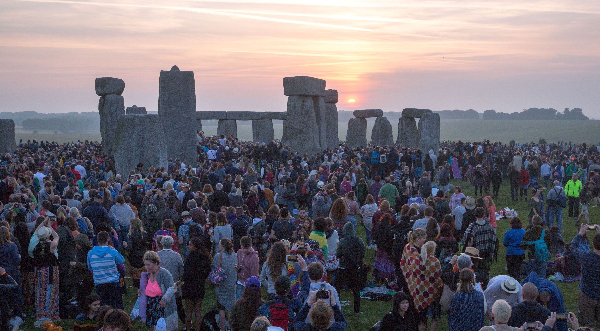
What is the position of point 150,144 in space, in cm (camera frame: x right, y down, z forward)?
(-507, -72, 1670)

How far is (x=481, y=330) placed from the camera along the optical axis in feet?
14.7

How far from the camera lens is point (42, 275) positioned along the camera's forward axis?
707cm

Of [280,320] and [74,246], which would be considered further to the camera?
[74,246]

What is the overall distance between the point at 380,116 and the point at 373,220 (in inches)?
1086

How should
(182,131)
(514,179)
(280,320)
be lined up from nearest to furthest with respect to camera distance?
(280,320) → (514,179) → (182,131)

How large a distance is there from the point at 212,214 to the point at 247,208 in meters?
2.46

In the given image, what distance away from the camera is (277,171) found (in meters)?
19.0

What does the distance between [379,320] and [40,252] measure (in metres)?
4.98

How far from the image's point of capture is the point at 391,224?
845 centimetres

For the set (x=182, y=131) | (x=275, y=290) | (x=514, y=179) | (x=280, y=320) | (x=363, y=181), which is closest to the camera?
(x=280, y=320)

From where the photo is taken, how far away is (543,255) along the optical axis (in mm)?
7715

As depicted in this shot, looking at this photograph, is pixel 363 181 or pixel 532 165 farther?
pixel 532 165

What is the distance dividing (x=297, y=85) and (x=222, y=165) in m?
11.4

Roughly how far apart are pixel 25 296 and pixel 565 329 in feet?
24.7

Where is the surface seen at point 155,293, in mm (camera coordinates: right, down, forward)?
(-1690, 1490, 5754)

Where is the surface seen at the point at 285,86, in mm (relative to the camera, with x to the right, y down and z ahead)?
(-747, -4050, 25094)

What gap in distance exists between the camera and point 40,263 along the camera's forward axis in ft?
23.2

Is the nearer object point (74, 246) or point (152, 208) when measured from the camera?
point (74, 246)

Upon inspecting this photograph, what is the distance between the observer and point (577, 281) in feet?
28.8

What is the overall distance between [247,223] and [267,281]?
6.22 feet

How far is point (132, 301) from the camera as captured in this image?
805cm

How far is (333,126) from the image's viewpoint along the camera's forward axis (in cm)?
3253
